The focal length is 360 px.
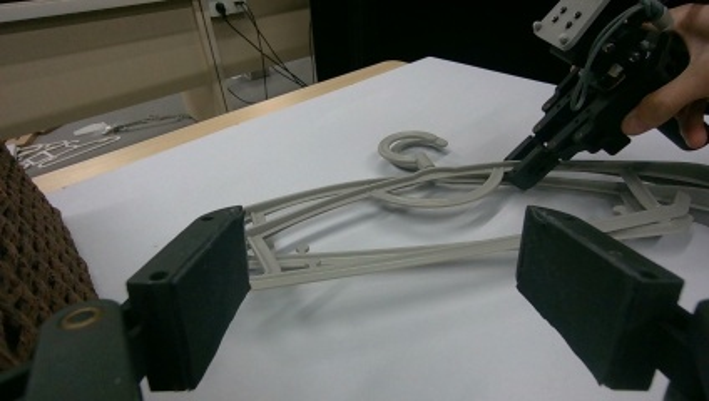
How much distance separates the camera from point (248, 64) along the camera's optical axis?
1.649 metres

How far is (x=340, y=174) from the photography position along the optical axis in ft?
1.196

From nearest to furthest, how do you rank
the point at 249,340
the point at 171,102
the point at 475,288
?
the point at 249,340
the point at 475,288
the point at 171,102

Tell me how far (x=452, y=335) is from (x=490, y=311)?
32 mm

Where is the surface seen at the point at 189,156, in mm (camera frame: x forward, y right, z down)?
(408, -186, -50)

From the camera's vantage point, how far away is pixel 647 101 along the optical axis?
0.796 ft

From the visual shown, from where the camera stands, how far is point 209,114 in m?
1.778

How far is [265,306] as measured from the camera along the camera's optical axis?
239 millimetres

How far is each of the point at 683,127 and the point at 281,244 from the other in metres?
0.308

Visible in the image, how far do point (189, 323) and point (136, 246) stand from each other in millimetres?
263

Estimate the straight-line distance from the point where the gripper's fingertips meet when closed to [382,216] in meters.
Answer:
0.196

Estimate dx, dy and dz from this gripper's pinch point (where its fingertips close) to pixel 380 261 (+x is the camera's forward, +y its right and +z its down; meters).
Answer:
(0.140, 0.009, 0.035)

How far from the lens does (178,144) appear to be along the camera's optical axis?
0.471 meters

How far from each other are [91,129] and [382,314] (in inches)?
92.18

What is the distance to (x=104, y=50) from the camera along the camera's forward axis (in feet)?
4.238

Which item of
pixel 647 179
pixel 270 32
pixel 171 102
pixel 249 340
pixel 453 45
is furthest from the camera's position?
pixel 171 102

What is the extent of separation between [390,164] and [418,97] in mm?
190

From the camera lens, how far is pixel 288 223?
0.968 ft

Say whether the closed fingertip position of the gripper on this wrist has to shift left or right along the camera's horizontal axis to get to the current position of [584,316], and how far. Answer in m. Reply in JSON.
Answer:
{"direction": "right", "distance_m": 0.040}

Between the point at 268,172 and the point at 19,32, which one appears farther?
the point at 19,32

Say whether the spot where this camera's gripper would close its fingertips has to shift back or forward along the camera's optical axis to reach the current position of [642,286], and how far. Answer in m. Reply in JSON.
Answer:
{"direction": "back", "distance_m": 0.049}

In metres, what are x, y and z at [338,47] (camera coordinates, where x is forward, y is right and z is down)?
(1.445, -0.063, -0.612)

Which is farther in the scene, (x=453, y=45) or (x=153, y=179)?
(x=453, y=45)

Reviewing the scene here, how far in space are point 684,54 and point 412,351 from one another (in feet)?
0.844

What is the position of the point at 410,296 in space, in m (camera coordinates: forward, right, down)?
(0.241, 0.037, 0.064)

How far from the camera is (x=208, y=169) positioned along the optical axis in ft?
1.253

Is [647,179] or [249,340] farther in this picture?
[647,179]
